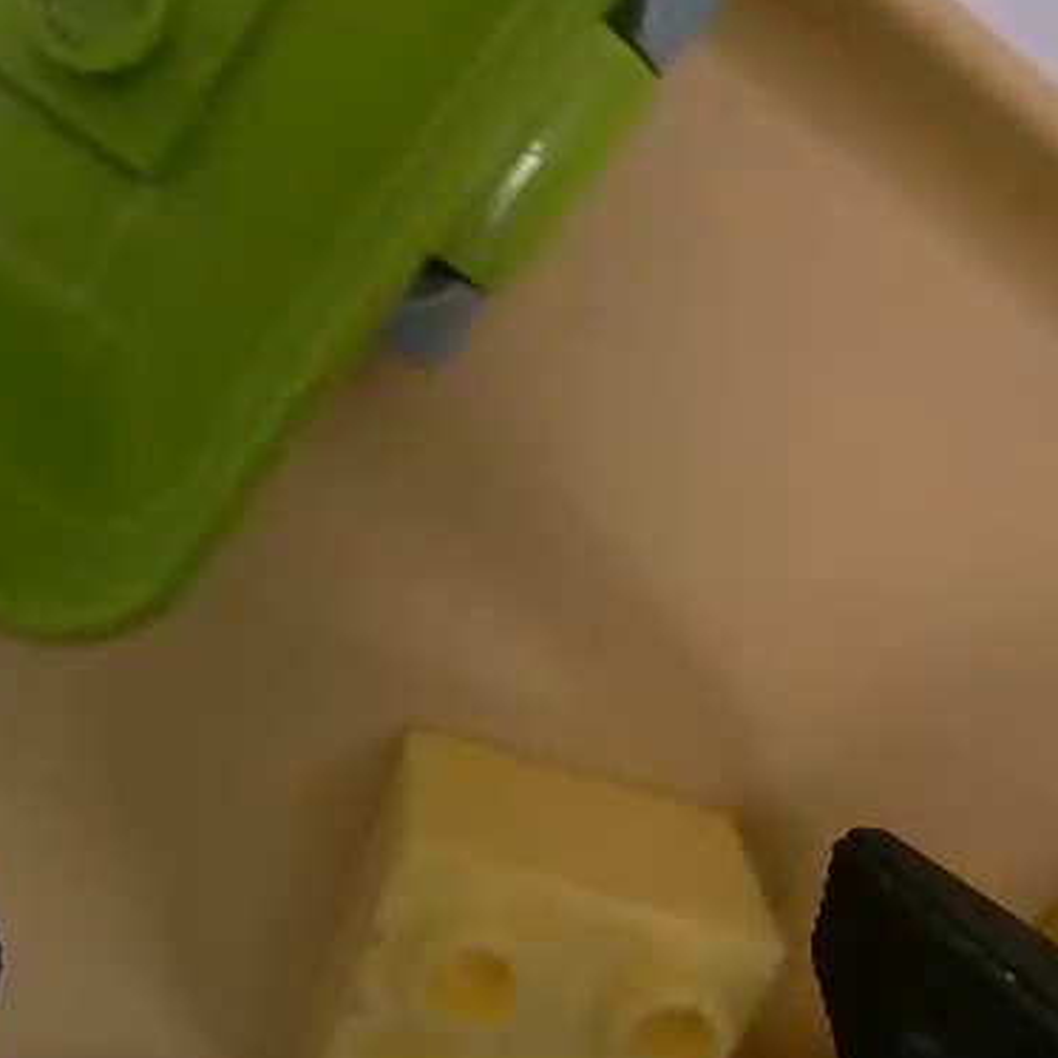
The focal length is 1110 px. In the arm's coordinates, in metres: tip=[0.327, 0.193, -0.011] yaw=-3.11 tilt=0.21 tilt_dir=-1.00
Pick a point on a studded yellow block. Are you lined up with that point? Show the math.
Studded yellow block: at (565, 900)
Going straight down, the gripper lands at: (410, 900)
Gap right in the image: about 0.013 m
Gap up in the image: about 0.004 m
Image right, in the arm's axes = (cos(yaw), sin(yaw)) = (cos(-3.11), sin(-3.11)) = (-1.000, -0.032)
Image up, in the arm's axes = (-sin(yaw), cos(yaw)) = (0.032, -1.000)
Move = gap right * image right + gap up * image up = 0.013 * (-1.000, -0.032) + 0.004 * (0.032, -1.000) = (-0.013, -0.004) m
New position = tip + move = (0.327, 0.193) + (-0.013, -0.004) = (0.314, 0.189) m
Distance to move = sqrt((-0.013)^2 + (-0.004)^2) = 0.014 m
Lined up (within 0.02 m)? 0.014 < 0.02, so yes
